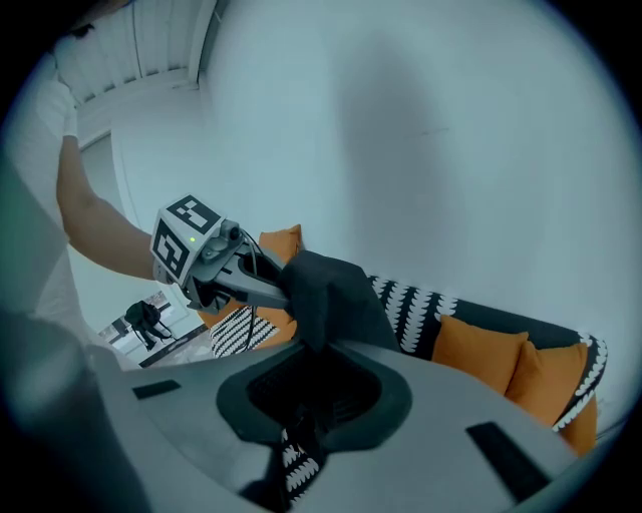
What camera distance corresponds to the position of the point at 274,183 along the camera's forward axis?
67.4 centimetres

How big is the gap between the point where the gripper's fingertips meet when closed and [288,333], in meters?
0.56

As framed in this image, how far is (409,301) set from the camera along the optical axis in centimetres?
36.8

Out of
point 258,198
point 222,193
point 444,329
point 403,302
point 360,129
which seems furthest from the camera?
point 222,193

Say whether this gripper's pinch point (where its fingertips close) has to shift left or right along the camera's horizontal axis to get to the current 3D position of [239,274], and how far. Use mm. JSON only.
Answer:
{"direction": "left", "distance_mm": 96}

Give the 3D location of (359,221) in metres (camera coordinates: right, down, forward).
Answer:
(0.116, -0.113, 0.443)

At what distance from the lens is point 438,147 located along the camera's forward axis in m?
0.21

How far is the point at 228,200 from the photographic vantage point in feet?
4.08

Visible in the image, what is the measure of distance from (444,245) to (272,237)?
0.71m

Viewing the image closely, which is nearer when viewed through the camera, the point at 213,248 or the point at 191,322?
the point at 213,248

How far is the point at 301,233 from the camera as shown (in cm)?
69.6

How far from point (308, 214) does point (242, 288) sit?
1.598ft

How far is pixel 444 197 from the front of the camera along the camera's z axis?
0.25 meters

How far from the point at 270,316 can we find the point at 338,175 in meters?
0.69

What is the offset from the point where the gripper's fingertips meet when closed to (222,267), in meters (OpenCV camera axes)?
(-0.114, -0.044, 0.060)

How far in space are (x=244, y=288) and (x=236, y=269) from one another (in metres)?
0.03

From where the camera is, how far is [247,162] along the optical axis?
30.56 inches

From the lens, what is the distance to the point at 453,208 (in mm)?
241

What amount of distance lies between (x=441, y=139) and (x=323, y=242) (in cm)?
49.8

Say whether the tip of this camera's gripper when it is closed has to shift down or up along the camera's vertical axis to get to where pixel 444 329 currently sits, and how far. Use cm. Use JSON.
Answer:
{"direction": "down", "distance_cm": 9.9}

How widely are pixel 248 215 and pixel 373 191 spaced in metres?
0.98

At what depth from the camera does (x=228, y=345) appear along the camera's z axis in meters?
0.68

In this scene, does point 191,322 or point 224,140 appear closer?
point 224,140

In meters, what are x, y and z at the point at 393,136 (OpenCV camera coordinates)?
(0.158, -0.268, 0.259)

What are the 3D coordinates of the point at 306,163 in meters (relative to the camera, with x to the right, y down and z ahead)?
(-0.051, -0.338, 0.483)

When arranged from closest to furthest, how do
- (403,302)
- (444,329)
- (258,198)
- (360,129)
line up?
(444,329)
(360,129)
(403,302)
(258,198)

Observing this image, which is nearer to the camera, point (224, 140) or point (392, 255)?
point (392, 255)
